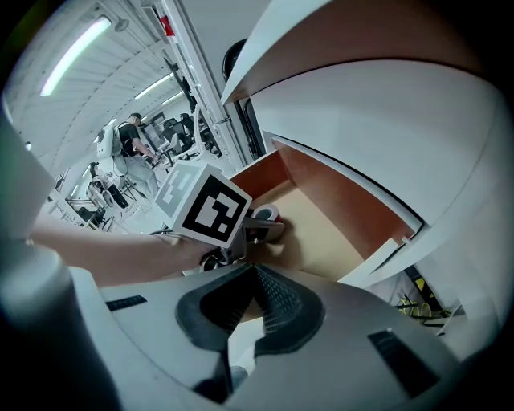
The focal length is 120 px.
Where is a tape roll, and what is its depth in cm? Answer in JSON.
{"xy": [267, 212], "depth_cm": 25.5}
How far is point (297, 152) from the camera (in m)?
0.189
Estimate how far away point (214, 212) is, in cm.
10.6
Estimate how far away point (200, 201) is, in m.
0.096
